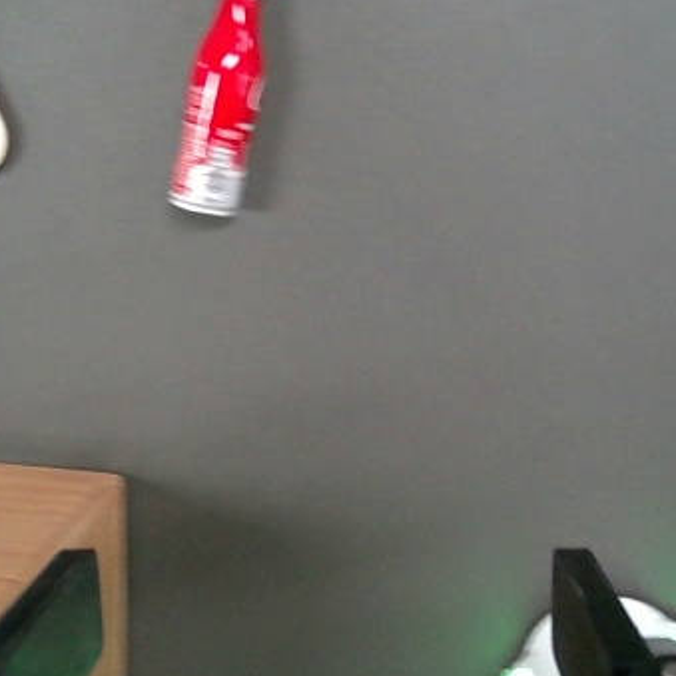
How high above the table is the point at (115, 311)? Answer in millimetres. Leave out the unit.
0
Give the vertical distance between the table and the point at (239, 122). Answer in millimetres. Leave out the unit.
41
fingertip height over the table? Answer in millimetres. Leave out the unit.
489
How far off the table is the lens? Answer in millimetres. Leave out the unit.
628
